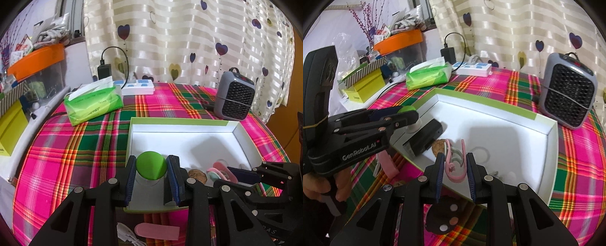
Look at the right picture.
**Question:** Figure out the depth difference between the point at (468,108) and the closer point at (467,167)
(in centimetres) No need to be exact. Number only.
**Answer:** 12

**Question:** How much more distant than the point at (540,157) is the point at (514,48)? (in centimetres) No need to be exact. Number only.
**Answer:** 20

**Question:** Less than 20 cm between the lens and the black block at pixel (424,140)? (Y/N)
**Answer:** Y.

**Question:** Distance from camera: which is greater, the point at (496,42) or the point at (541,115)?
**Answer:** point at (496,42)

**Question:** Please tell me the depth of the point at (432,127) as seen from the camera. (in centimetres) No need to be exact. Number only.
**Answer:** 17

